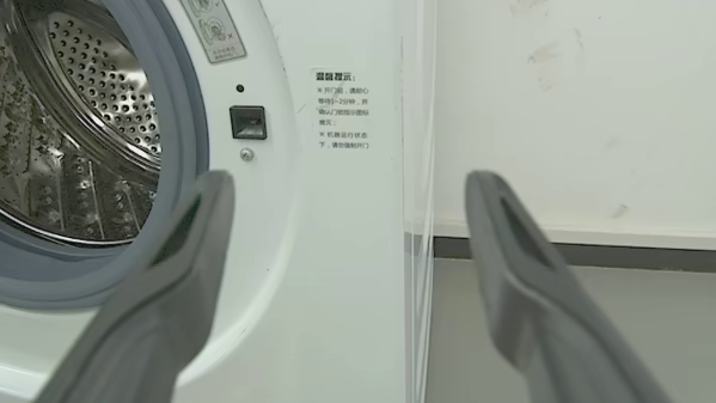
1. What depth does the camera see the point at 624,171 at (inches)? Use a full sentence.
The point at 624,171 is at a depth of 37.4 inches.
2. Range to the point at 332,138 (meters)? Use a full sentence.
The camera sees the point at 332,138 at a depth of 0.343 meters.
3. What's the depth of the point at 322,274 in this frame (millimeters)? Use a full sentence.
Along the camera's viewing axis, the point at 322,274 is 391 millimeters out.
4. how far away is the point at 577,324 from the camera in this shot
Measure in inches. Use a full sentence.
The camera is separated from the point at 577,324 by 3.1 inches.
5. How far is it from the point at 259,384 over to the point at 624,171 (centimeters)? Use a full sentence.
The real-world distance between the point at 259,384 and the point at 624,171 is approximately 73.1 centimeters.
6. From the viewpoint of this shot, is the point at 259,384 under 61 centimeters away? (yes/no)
Yes.
